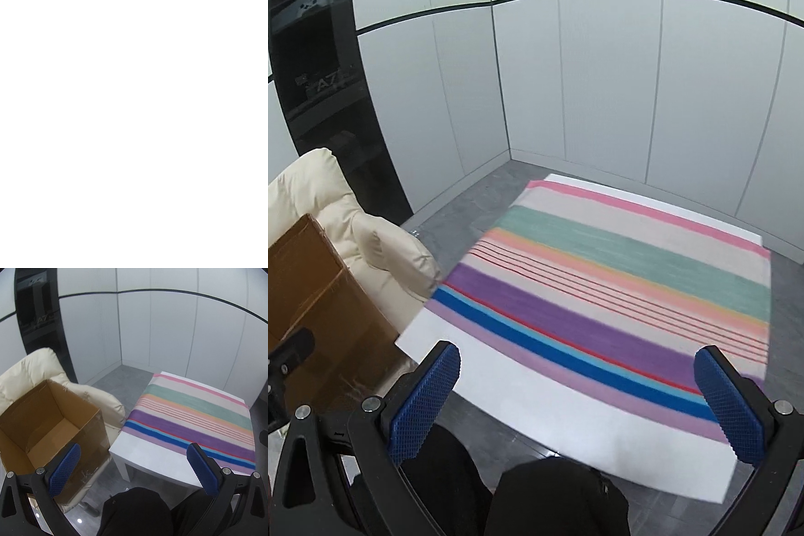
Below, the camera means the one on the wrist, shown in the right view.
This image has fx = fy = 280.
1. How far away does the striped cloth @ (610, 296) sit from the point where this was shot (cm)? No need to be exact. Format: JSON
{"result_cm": 44}
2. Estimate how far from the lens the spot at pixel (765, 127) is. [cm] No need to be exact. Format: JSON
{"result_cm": 70}
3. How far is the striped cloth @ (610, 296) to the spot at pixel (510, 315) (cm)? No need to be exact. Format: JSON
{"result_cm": 16}
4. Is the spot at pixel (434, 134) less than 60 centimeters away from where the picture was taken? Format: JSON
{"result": false}
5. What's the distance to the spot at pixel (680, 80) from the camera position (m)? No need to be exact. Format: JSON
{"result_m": 0.81}
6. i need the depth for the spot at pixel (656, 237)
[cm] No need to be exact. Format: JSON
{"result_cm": 52}
